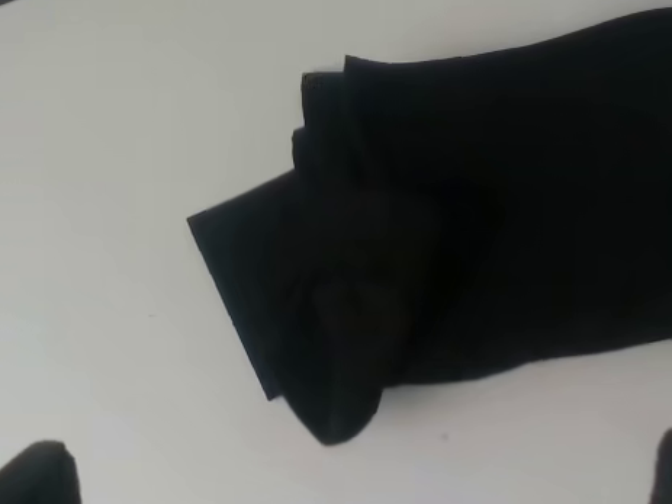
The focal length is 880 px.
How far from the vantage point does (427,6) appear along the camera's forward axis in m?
0.463

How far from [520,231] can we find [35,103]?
24.5cm

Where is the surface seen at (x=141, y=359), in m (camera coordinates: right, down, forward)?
(-0.093, 0.051, 0.419)

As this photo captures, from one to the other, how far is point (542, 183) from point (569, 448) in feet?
0.419

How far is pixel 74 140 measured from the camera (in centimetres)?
43.6

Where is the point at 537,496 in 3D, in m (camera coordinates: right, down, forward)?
(0.096, 0.116, 0.421)

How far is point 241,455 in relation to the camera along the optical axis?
1.359 ft

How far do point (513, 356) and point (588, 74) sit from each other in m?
0.142

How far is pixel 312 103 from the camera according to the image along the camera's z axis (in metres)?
0.439

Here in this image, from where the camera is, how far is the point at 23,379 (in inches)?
16.25

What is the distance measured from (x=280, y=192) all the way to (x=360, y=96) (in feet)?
0.200

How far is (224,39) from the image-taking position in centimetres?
45.2

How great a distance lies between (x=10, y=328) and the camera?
417 mm

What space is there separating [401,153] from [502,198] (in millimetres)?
53

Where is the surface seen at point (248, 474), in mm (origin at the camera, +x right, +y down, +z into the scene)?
(-41, 104, 413)

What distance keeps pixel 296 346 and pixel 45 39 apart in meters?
0.199

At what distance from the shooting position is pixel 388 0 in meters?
0.462

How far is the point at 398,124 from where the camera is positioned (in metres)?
0.426
